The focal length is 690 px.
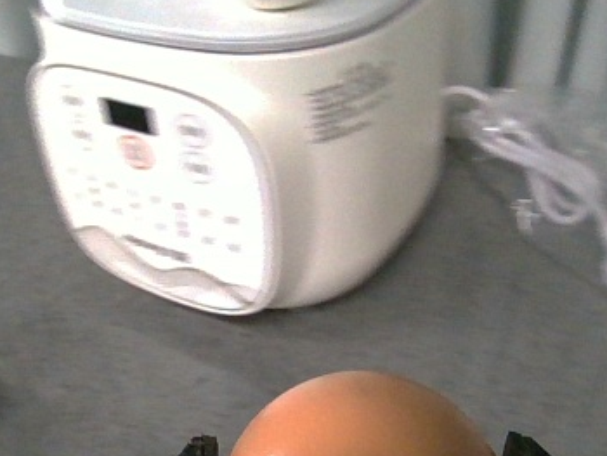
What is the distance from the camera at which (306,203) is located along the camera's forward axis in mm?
338

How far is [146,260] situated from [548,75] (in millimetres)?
323

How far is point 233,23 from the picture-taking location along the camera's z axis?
31.5cm

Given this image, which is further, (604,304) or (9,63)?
(9,63)

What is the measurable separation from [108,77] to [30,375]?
0.573 feet

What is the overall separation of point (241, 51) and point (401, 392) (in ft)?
0.785

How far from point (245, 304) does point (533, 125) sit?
0.871 feet

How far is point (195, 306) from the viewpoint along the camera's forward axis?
39.1 cm

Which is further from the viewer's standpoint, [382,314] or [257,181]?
[382,314]

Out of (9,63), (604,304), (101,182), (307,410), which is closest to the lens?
(307,410)

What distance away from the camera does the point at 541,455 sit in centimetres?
8.9

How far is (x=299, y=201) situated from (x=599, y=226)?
221mm

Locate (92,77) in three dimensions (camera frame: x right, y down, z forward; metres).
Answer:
(-0.100, -0.071, 0.336)

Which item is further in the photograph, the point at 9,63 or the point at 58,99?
the point at 9,63

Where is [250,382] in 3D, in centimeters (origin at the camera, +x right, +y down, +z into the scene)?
(-2.9, 8.5, 37.2)

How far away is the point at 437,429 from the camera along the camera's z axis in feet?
0.289

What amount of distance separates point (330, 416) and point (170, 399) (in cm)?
29.4

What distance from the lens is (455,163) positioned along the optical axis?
553 millimetres

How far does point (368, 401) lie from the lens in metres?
0.090

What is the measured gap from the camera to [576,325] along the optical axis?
0.398 m

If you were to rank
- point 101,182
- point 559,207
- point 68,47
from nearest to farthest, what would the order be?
point 68,47 < point 101,182 < point 559,207

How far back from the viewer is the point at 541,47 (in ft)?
1.688

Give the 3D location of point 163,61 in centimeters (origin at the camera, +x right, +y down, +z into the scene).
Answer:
(-6.2, -7.3, 31.5)
